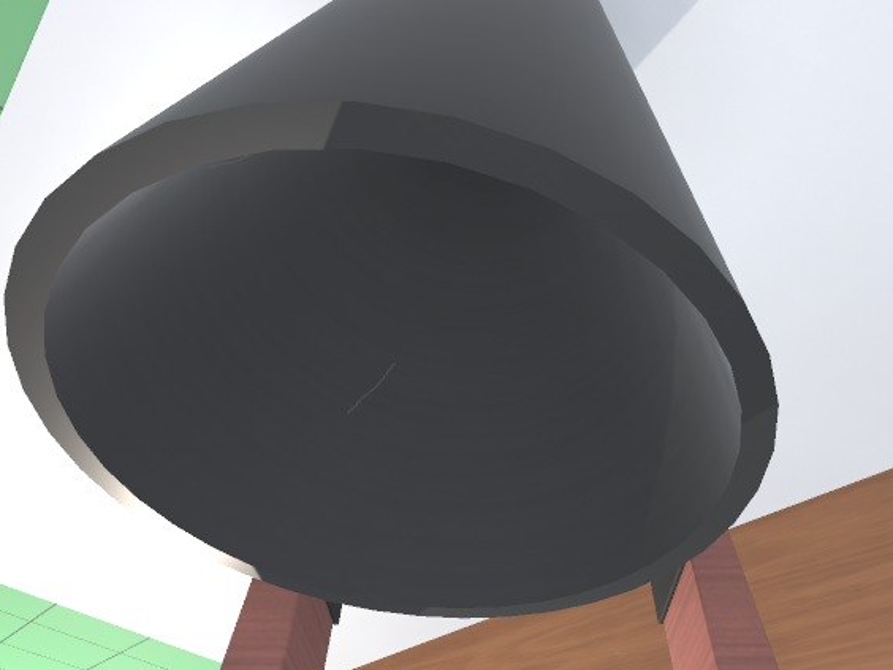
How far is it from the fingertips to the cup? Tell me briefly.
Close to 1.6 inches.
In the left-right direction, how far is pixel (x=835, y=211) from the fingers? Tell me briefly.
3.2 inches to the right, more or less.
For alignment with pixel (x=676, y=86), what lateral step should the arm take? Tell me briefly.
1.5 inches to the right, roughly.
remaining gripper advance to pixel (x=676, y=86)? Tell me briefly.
2.9 inches more.
